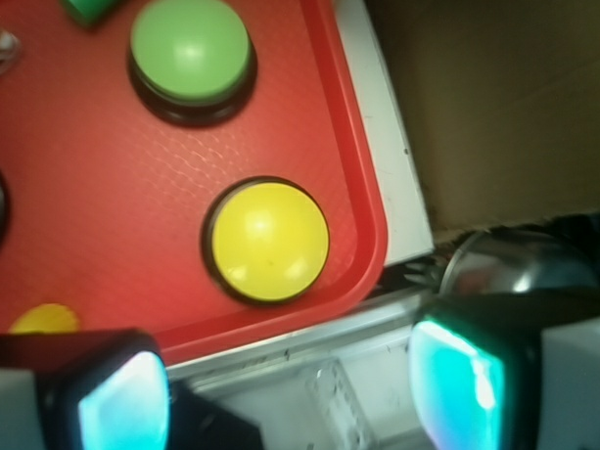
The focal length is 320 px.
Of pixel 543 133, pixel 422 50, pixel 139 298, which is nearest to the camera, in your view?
pixel 543 133

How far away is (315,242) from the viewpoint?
0.20m

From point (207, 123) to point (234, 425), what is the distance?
0.20 metres

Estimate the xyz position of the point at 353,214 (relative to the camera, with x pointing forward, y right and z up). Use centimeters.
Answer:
(24.0, 4.0, 0.8)

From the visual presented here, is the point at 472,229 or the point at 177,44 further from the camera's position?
the point at 472,229

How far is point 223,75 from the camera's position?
0.641ft

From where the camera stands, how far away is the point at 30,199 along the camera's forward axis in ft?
0.62

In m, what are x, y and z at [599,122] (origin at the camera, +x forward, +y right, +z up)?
(0.140, 0.140, 0.048)

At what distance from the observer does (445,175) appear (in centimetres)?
24.1

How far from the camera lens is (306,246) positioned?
0.19 metres

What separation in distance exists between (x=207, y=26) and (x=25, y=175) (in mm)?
149

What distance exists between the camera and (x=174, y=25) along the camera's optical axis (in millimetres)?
187

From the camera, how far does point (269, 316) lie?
0.21 meters

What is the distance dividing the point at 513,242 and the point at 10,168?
0.32 m

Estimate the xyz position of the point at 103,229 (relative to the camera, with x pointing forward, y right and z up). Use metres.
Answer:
(0.199, -0.126, -0.003)

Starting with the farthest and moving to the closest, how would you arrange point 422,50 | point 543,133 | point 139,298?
point 422,50, point 139,298, point 543,133

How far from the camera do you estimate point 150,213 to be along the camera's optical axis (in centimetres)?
20.7

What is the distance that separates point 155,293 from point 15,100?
16.0 cm

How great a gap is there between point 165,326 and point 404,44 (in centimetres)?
26.9

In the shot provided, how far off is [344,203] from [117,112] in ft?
0.55

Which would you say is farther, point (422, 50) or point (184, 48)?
point (422, 50)

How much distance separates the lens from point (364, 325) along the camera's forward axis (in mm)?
219

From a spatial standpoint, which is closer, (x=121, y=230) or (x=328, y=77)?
(x=121, y=230)
